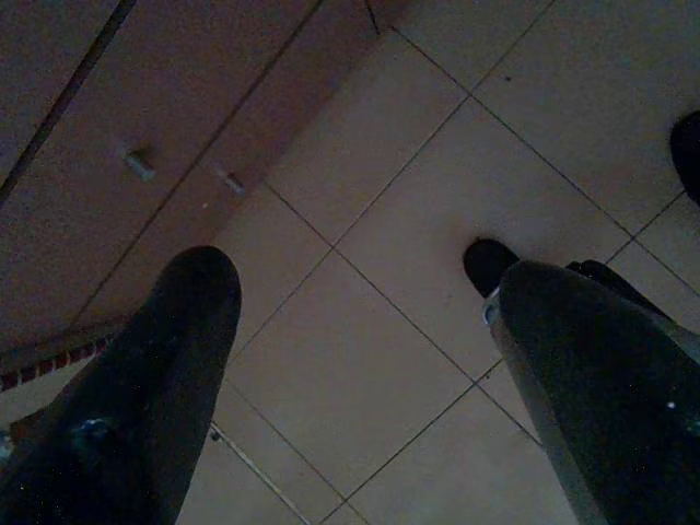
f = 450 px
Which is nearer to the camera, would you say: the tiled floor at pixel x=361, y=362 or point x=121, y=50?
(a) the tiled floor at pixel x=361, y=362
(b) point x=121, y=50
Answer: b
Estimate the distance that separates point x=121, y=50 and the tiled floor at pixel x=361, y=362.
(a) 36 cm
(b) 53 cm
(c) 25 cm
(d) 17 cm
Answer: b
Which is closer to the camera if you compare point x=226, y=276 and point x=104, y=66?
(a) point x=226, y=276
(b) point x=104, y=66
Answer: a
how far away is point x=415, y=22 from the camera in this shot
(a) 89 cm
(b) 59 cm
Answer: b
If you stretched a string from point x=207, y=266 straight to point x=401, y=459, how long would it be?
(a) 68 cm
(b) 32 cm
(c) 15 cm
(d) 7 cm
Answer: a
Camera distance of point x=401, y=459?
(a) 13 cm
(b) 68 cm
(c) 39 cm
(d) 22 cm
Answer: b
